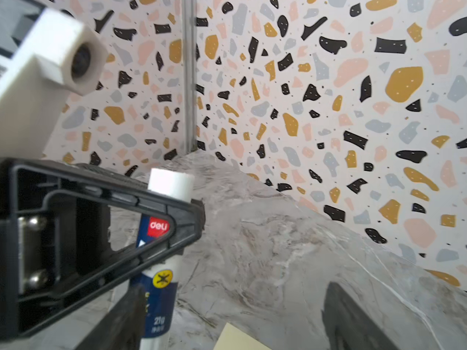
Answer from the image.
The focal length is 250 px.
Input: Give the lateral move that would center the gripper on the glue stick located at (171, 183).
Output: It's 3.0 centimetres to the left.
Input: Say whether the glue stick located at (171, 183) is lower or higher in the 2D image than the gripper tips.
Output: In the 2D image, the glue stick located at (171, 183) appears higher than the gripper tips.
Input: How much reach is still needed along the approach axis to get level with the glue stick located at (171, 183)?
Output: Approx. 4.3 centimetres.
